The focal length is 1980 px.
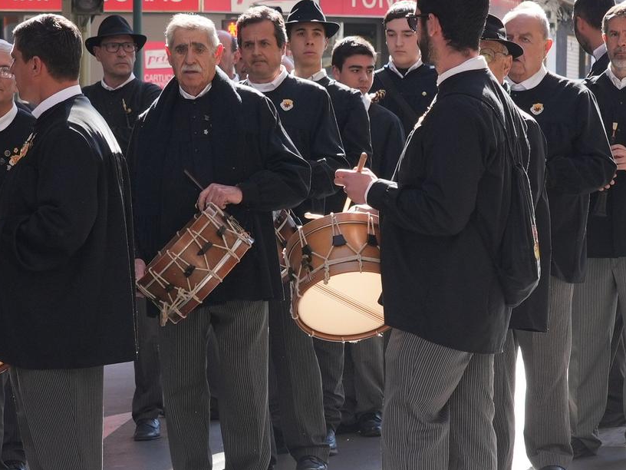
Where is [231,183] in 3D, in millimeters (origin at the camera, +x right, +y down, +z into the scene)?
(-359, -227, 8715)

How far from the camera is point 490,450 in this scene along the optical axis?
704 centimetres

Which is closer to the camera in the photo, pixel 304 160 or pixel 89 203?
pixel 89 203

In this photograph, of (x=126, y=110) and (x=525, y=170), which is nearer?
(x=525, y=170)

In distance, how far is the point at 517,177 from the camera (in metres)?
6.91

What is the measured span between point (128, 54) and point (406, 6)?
62.6 inches

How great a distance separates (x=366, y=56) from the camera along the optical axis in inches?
452

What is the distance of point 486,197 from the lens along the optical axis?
6.80 meters

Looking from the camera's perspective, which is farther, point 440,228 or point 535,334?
point 535,334

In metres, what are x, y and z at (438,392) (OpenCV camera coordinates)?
(0.43, 0.54, 6.83)

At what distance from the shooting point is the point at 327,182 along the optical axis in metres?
9.42

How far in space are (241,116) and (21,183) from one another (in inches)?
78.1

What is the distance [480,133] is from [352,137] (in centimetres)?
380

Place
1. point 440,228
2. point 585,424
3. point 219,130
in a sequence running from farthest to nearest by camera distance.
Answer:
point 585,424
point 219,130
point 440,228

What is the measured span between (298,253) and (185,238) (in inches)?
20.2

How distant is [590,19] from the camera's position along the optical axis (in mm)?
10706

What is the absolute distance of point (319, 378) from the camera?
1005 centimetres

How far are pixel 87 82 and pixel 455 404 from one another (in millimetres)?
15728

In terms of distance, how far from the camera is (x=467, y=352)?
682 cm

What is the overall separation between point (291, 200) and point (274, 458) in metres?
1.79

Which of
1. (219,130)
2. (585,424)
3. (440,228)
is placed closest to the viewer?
(440,228)

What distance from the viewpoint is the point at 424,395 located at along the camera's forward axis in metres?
6.82

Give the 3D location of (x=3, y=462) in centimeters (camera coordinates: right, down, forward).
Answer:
(-144, 106, 916)
